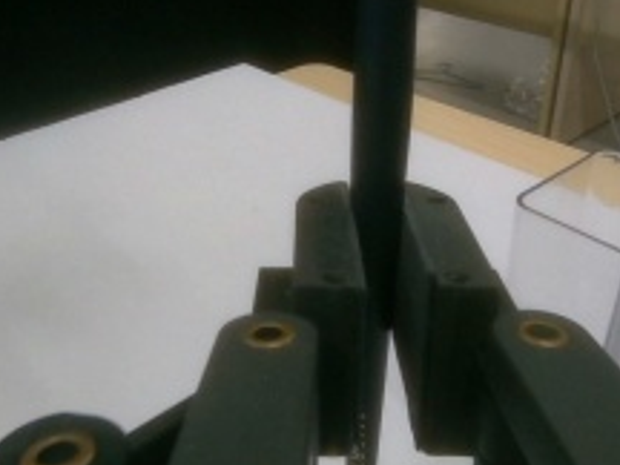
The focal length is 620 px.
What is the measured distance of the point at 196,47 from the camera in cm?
104.9

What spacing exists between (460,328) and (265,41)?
1163 mm

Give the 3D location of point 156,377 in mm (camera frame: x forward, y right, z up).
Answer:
(286, -69, -65)

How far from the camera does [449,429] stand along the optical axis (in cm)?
8.3

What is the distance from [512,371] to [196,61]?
1.066 m

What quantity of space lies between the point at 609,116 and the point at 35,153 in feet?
5.638

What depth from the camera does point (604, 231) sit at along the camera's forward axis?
0.242 metres

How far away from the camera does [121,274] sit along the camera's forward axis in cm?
35.0

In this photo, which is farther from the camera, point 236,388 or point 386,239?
point 386,239

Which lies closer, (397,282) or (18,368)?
(397,282)

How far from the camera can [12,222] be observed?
0.398 meters

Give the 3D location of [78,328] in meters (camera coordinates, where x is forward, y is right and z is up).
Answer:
(0.314, -0.115, -0.048)

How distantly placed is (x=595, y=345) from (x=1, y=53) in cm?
88.1

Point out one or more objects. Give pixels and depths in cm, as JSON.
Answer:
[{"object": "pen", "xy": [383, 136], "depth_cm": 9.0}]

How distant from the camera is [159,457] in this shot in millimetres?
67

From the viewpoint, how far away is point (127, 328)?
1.027ft

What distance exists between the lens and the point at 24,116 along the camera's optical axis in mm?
849
